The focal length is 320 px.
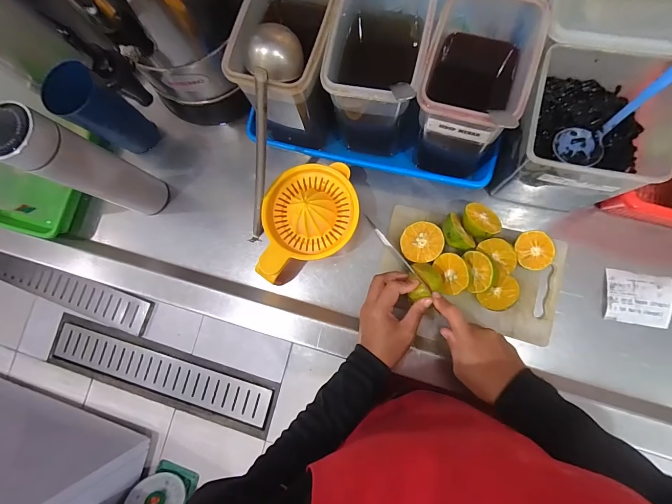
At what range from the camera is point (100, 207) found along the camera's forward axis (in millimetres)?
546

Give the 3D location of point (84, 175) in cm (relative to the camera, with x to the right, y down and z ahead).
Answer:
(-30.6, -9.4, 39.6)

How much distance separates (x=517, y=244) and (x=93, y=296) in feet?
4.728

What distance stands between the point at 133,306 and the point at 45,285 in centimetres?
32.8

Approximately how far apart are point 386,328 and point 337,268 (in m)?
0.134

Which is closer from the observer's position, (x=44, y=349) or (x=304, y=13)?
(x=304, y=13)

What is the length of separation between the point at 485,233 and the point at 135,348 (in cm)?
138.8

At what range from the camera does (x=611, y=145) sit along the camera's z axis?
38.7 centimetres

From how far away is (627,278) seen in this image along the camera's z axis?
0.432 m

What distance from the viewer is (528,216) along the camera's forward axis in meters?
0.465

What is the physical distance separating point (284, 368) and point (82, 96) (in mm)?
1049

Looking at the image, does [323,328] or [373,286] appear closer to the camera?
[373,286]

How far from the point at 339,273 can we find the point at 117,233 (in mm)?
370

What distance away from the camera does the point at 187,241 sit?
0.526 metres

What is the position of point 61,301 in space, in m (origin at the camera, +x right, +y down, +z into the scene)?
(-1.049, 0.189, 1.241)

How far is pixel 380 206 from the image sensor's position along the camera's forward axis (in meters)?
0.495

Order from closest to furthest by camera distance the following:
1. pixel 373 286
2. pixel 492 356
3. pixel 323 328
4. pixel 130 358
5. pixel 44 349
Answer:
1. pixel 492 356
2. pixel 373 286
3. pixel 323 328
4. pixel 130 358
5. pixel 44 349

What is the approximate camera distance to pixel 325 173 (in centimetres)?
46.4

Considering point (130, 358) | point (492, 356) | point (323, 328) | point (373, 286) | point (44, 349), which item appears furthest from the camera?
point (44, 349)

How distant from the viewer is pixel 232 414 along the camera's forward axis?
1258 mm

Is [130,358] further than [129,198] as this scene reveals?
Yes

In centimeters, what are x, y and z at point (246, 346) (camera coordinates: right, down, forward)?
(-35.6, 37.4, 128.8)

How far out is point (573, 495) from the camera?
0.158 meters
